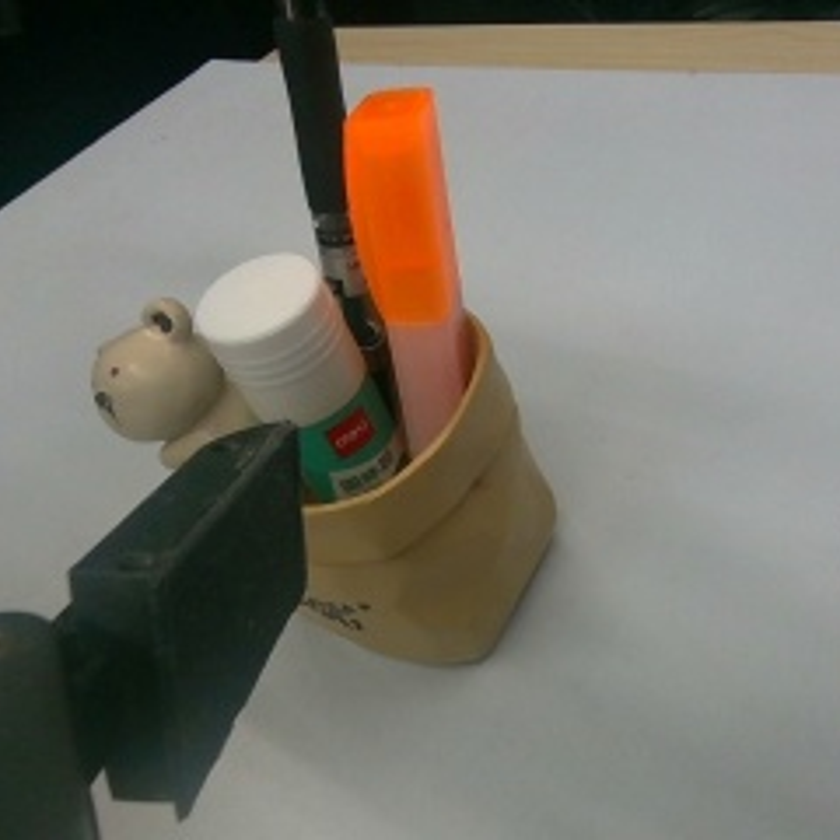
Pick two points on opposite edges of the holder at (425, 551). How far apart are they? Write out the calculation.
True size ≈ 6.5 cm
Edges: (346, 636), (522, 437)
Apparent size = sqrt((522 - 346)^2 + (636 - 437)^2) = 266 px
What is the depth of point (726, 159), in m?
0.32
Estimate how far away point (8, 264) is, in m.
0.44
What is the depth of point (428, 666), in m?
0.20
